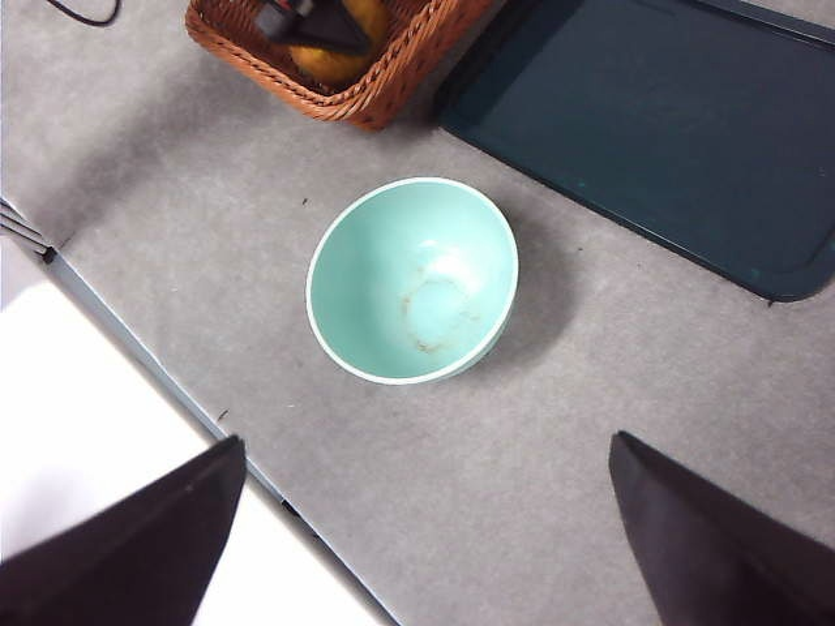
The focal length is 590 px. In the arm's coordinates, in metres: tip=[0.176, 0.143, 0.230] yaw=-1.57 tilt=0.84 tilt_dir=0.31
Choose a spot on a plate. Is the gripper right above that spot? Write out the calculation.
Plate: at (654, 132)
Going straight down, the gripper lands at: (555, 525)
Gap right in the image ~ 0.079 m
Gap up in the image ~ 0.223 m
Image right, in the arm's axes = (cos(yaw), sin(yaw)) = (cos(-1.57), sin(-1.57)) = (0.001, -1.000)
Image up, in the arm's axes = (-sin(yaw), cos(yaw)) = (1.000, 0.001)
Move = gap right * image right + gap up * image up = 0.079 * (0.001, -1.000) + 0.223 * (1.000, 0.001) = (0.223, -0.079) m
Target = tip + move = (0.176, 0.143) + (0.223, -0.079) = (0.399, 0.064) m
Length of the move = sqrt(0.223**2 + (-0.079)**2) = 0.237 m
Lined up (within 0.02 m)? 0.237 >= 0.02, so no
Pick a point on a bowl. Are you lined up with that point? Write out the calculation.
Bowl: at (393, 262)
Going straight down, the gripper lands at: (555, 525)
Gap right in the image ~ -0.083 m
Gap up in the image ~ 0.152 m
Image right, in the arm's axes = (cos(yaw), sin(yaw)) = (cos(-1.57), sin(-1.57)) = (0.001, -1.000)
Image up, in the arm's axes = (-sin(yaw), cos(yaw)) = (1.000, 0.001)
Move = gap right * image right + gap up * image up = -0.083 * (0.001, -1.000) + 0.152 * (1.000, 0.001) = (0.152, 0.083) m
Target = tip + move = (0.176, 0.143) + (0.152, 0.083) = (0.328, 0.226) m
Length of the move = sqrt(0.152**2 + 0.083**2) = 0.173 m
Lined up (within 0.02 m)? 0.173 >= 0.02, so no
